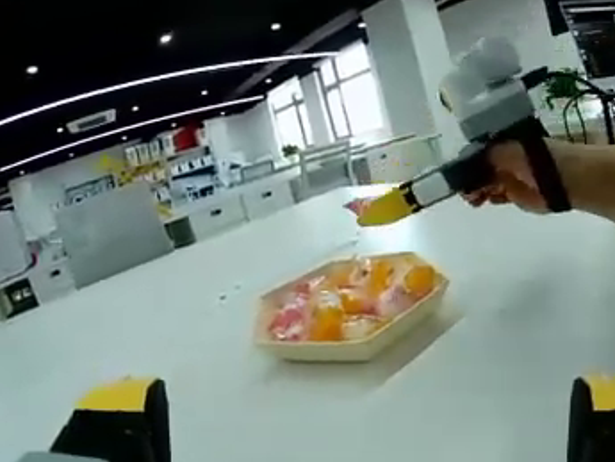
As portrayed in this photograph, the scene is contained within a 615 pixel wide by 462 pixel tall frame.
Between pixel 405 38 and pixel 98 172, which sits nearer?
pixel 405 38

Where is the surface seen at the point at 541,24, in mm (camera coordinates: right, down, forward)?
(2859, -2600, 3538)

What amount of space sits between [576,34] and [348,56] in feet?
16.246

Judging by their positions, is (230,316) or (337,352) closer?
(337,352)

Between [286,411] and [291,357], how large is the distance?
0.199 feet

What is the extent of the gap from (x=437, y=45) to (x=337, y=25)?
157.1cm

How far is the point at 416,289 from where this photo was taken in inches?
14.23

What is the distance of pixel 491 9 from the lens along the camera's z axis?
4043mm

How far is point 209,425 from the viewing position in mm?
286

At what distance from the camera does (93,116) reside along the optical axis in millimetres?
5371

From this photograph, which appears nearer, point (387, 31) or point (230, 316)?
point (230, 316)

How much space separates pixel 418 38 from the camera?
3851mm

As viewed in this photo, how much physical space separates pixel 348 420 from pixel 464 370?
9.6 cm

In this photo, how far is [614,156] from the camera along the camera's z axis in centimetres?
23.0

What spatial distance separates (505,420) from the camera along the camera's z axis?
0.633 ft

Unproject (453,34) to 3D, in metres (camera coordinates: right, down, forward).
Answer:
(2.063, -2.868, 4.669)

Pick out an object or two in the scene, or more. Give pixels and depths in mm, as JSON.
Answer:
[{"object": "shallow pale bowl", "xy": [352, 307], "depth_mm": 366}]

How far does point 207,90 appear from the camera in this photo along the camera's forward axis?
5.749 meters
